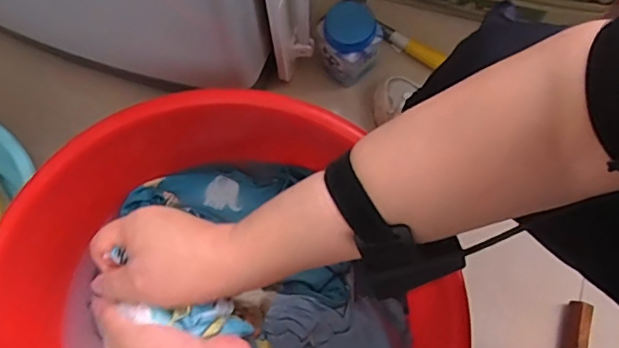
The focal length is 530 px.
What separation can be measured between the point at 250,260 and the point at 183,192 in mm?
469

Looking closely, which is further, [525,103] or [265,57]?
[265,57]

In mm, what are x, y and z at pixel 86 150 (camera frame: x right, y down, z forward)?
(-282, -29, 678)

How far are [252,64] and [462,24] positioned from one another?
0.370 m

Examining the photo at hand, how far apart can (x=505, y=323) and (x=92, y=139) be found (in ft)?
2.000

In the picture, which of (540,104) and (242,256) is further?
(242,256)

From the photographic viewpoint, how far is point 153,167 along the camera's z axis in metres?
0.784

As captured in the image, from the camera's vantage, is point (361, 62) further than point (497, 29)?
Yes

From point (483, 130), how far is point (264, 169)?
0.522m

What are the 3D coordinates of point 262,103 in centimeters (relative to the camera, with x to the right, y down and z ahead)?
(-5.9, -8.7, 67.7)

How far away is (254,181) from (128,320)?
453mm

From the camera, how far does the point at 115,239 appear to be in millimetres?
369

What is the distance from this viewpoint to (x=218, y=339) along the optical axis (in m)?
0.344

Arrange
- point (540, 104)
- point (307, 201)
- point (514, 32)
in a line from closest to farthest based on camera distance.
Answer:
point (540, 104) < point (307, 201) < point (514, 32)

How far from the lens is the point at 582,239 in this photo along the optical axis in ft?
1.360

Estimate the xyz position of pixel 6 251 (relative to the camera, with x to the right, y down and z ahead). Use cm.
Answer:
(-36.9, 9.6, 64.6)

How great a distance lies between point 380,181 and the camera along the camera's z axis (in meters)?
0.318

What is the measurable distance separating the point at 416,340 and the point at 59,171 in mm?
508

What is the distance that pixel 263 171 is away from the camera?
0.792 metres

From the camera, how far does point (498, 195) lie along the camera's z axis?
315mm

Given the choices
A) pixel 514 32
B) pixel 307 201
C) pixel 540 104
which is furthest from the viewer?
pixel 514 32

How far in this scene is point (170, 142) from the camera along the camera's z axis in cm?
77.7

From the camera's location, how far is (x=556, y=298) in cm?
73.3
